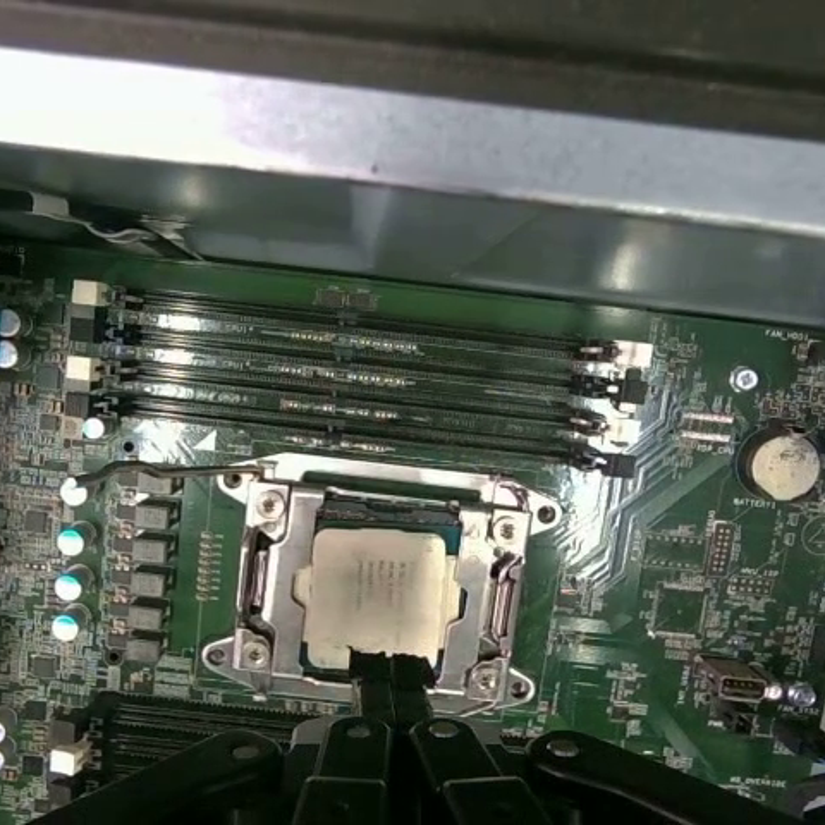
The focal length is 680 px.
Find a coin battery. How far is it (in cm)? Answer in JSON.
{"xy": [779, 461], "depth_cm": 19.9}
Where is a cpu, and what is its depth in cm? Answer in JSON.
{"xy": [382, 593], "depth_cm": 20.2}
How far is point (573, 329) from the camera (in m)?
0.199
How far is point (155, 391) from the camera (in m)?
0.203
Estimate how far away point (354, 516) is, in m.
0.203
